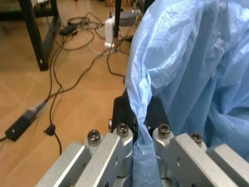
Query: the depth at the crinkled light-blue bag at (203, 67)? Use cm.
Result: 14.3
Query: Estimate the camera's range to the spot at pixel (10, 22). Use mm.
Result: 1626
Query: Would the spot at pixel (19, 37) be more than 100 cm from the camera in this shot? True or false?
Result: True.
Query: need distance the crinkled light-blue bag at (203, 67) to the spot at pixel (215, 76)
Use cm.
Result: 1.5
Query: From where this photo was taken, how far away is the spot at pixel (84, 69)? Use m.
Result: 1.005
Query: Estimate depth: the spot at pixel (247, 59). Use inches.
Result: 5.2
